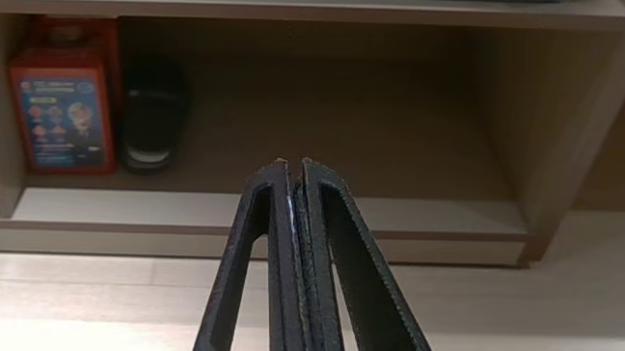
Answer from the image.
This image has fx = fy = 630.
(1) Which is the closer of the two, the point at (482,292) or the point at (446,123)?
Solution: The point at (482,292) is closest.
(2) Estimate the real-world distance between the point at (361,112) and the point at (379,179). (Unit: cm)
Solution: Just about 19.1 centimeters.
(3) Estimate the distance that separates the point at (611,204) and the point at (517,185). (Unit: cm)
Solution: It comes to 25.4 centimeters.
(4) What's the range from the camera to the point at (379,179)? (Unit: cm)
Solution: It's about 105.0 centimeters away.
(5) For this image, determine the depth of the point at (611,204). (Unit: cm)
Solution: Maybe 118.1 centimeters.
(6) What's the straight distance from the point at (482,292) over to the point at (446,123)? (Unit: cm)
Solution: About 33.8 centimeters, straight-line.
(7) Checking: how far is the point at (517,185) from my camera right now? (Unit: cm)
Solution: About 103.7 centimeters.
